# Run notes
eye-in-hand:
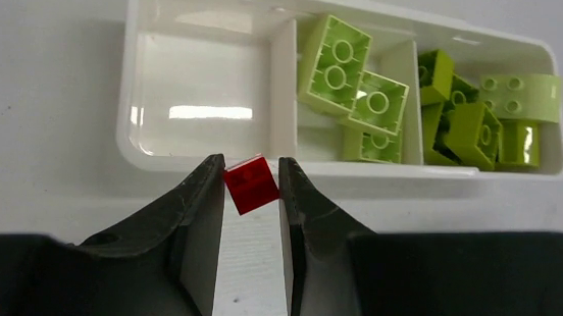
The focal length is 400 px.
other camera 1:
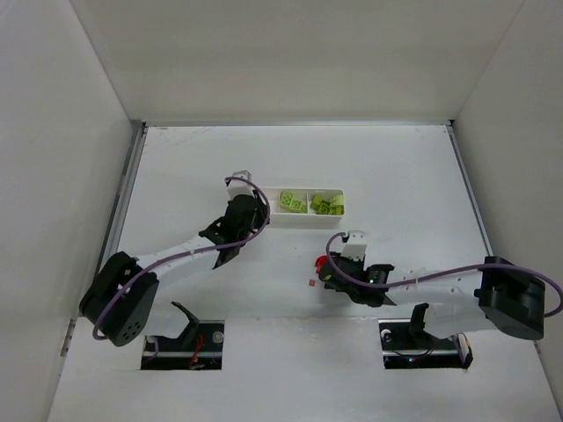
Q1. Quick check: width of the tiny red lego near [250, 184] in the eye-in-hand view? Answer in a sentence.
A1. It measures about 0.016 m.

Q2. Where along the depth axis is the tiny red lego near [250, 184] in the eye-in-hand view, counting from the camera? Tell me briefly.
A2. Looks like 0.142 m.

